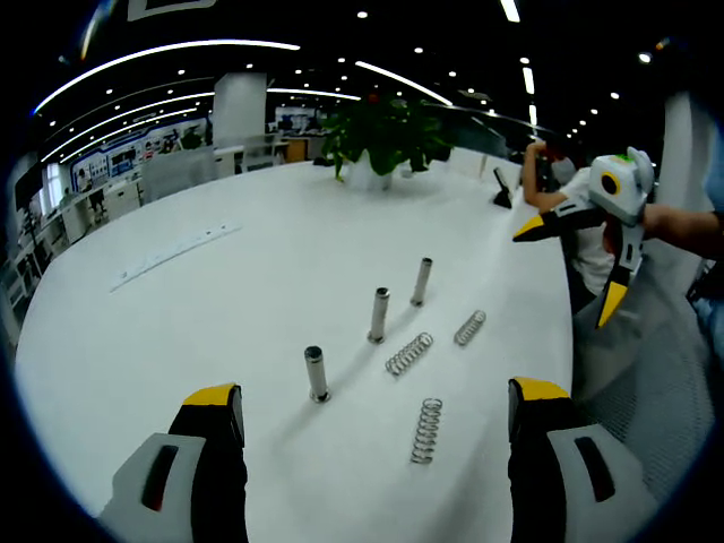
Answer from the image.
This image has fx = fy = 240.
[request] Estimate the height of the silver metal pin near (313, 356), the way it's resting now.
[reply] Around 0.061 m.
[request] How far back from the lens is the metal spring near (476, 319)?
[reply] Around 0.250 m.
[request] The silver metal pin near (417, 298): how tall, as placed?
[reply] Around 0.056 m.
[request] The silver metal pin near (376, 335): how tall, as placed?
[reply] Around 0.059 m.
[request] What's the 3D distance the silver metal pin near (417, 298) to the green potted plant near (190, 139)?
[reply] Around 3.091 m.
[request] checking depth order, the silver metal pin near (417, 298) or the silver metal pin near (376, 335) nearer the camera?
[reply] The silver metal pin near (376, 335).
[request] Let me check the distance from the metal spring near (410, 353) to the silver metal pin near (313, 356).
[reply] Around 0.105 m.
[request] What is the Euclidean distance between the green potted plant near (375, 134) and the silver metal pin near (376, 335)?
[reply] Around 0.524 m.
